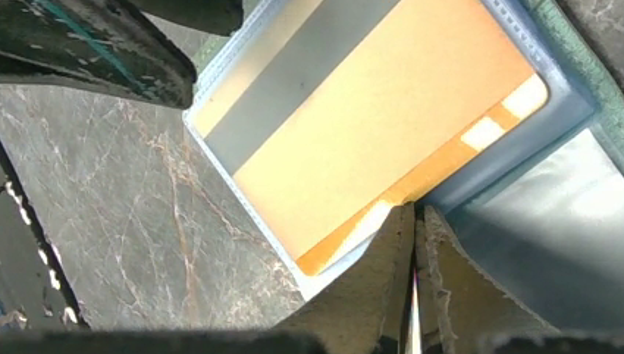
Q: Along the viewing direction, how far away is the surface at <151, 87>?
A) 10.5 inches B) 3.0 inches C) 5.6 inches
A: C
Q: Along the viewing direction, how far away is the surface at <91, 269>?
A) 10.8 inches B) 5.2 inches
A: A
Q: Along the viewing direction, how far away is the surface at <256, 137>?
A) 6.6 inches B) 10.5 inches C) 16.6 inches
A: A
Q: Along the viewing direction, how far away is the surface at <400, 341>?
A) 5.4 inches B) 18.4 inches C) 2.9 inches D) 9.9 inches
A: C
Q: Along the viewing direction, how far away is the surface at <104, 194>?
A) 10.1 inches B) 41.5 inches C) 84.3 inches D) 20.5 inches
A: A
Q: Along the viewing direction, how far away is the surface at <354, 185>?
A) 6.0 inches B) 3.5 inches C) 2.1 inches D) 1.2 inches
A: A
